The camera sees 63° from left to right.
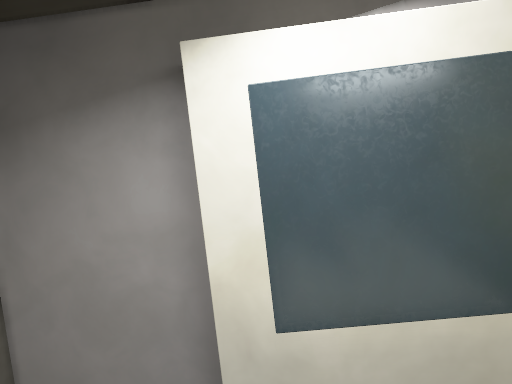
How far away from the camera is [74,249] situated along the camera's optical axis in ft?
6.962

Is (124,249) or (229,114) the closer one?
(229,114)

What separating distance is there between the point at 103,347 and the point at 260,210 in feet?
3.816

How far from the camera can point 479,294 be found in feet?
5.584

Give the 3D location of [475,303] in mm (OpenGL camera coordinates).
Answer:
(894, -454, -1706)

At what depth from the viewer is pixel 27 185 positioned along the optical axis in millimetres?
2109

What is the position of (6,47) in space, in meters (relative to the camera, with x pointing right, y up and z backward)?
(-1.225, 0.710, -2.058)

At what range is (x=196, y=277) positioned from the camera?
6.880ft

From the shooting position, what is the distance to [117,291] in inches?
83.74

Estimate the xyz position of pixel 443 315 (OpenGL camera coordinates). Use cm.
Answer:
(76.9, -50.6, -171.8)

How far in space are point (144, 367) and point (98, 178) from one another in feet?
3.260

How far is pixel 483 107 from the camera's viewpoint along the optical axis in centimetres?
164.1

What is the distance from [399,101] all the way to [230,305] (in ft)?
3.548

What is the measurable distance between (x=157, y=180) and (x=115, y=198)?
23.3cm

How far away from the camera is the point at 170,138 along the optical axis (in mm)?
2047

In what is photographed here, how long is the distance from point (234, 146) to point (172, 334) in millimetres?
1056

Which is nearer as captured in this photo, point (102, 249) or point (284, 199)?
point (284, 199)

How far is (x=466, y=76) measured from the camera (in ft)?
5.366

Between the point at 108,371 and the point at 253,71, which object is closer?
the point at 253,71

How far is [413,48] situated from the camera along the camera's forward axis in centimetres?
164.1

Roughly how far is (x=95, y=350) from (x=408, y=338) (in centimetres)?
153.4

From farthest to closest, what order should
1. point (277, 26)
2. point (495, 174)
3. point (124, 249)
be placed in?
point (124, 249) > point (277, 26) > point (495, 174)

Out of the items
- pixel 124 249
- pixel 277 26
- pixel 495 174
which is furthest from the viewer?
pixel 124 249
